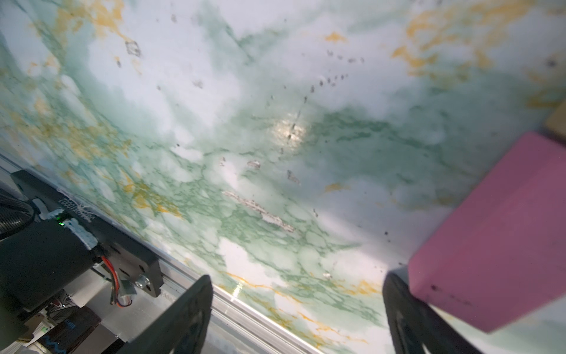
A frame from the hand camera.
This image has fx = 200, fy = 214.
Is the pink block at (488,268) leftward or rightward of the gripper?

right

